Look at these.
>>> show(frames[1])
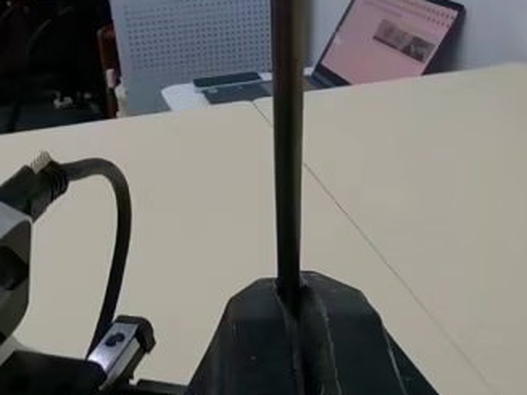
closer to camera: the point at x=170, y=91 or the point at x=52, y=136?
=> In the depth comparison of the point at x=170, y=91 and the point at x=52, y=136, the closer one is the point at x=52, y=136.
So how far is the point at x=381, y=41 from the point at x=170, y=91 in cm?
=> Measured point to point, the point at x=381, y=41 and the point at x=170, y=91 are 40.4 centimetres apart.
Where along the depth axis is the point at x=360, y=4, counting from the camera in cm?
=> Looking through the camera, the point at x=360, y=4 is about 123.4 centimetres away.
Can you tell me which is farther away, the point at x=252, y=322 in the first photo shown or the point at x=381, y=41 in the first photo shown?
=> In terms of distance to the camera, between the point at x=252, y=322 in the first photo shown and the point at x=381, y=41 in the first photo shown the larger belongs to the point at x=381, y=41 in the first photo shown.
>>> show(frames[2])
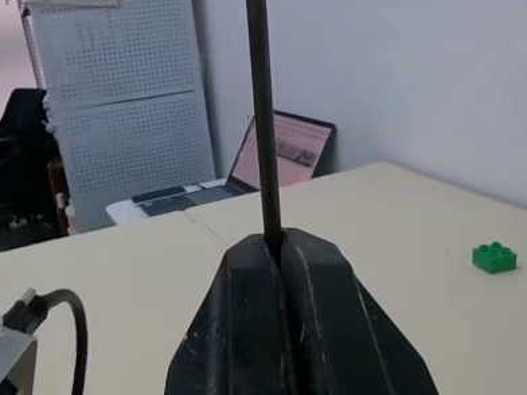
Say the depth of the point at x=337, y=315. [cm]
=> Measured from the camera, the point at x=337, y=315 is 6.9 centimetres away.
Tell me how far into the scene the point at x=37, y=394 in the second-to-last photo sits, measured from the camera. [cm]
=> From where the picture was taken, the point at x=37, y=394 in the second-to-last photo is about 16.2 centimetres away.
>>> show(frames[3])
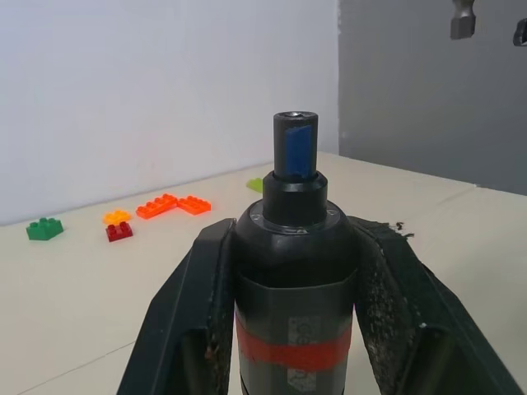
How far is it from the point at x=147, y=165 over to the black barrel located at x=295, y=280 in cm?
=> The distance separating the point at x=147, y=165 and the black barrel located at x=295, y=280 is roughly 61.7 centimetres.
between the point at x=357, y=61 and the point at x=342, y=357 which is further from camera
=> Of the pair the point at x=357, y=61 and the point at x=342, y=357, the one farther out is the point at x=357, y=61.
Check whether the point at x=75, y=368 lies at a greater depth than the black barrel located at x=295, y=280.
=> Yep.
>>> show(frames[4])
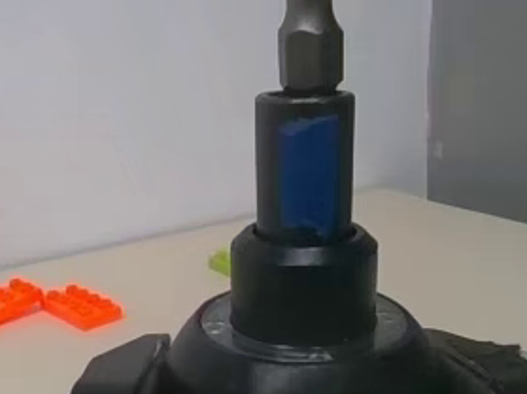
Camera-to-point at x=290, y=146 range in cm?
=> The z-distance from the camera to the point at x=290, y=146 is 7.8 centimetres.
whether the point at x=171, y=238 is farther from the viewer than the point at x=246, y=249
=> Yep.
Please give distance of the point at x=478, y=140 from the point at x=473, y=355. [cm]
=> As the crow flies, the point at x=478, y=140 to the point at x=473, y=355 is 78.6 centimetres.
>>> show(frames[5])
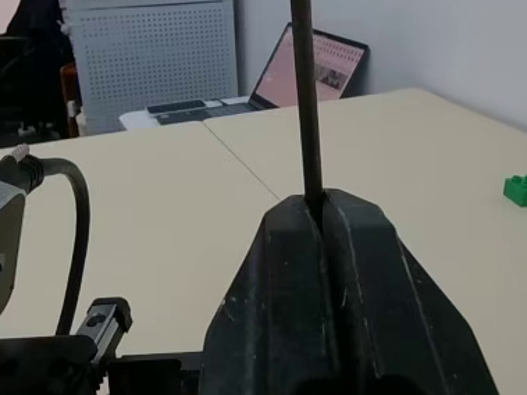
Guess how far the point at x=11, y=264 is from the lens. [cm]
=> The estimated depth of the point at x=11, y=264 from the camera is 14.9 centimetres.
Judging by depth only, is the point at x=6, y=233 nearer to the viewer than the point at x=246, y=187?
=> Yep.
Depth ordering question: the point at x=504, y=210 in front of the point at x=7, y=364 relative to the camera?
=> Nope.
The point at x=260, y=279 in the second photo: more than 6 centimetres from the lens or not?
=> Yep.
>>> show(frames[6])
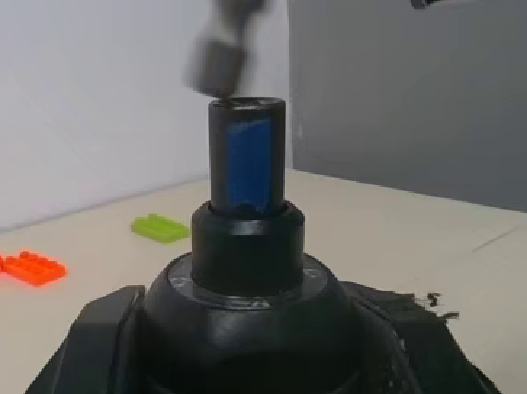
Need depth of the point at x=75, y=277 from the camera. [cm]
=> From the viewpoint of this photo, the point at x=75, y=277 is 49.5 centimetres away.
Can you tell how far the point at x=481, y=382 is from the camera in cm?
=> The distance between the camera and the point at x=481, y=382 comes out to 6.8 centimetres.
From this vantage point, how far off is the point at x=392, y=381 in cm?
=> Seen from the camera, the point at x=392, y=381 lies at a depth of 7.2 centimetres.
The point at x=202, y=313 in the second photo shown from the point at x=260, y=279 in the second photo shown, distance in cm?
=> The distance of the point at x=202, y=313 in the second photo shown from the point at x=260, y=279 in the second photo shown is about 1.0 centimetres.
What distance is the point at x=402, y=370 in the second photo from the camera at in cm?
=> From where the picture was taken, the point at x=402, y=370 in the second photo is about 6.5 centimetres away.
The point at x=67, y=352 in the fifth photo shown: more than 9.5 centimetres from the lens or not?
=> Yep.
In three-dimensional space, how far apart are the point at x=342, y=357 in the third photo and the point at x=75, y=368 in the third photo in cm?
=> The real-world distance between the point at x=342, y=357 in the third photo and the point at x=75, y=368 in the third photo is approximately 24.2 centimetres.
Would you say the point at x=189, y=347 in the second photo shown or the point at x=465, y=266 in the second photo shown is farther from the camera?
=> Comparing the point at x=465, y=266 in the second photo shown and the point at x=189, y=347 in the second photo shown, the more distant object is the point at x=465, y=266 in the second photo shown.
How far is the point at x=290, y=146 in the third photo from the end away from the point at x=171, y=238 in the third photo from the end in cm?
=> In the real scene, the point at x=290, y=146 in the third photo from the end and the point at x=171, y=238 in the third photo from the end are separated by 64.2 centimetres, point to point.
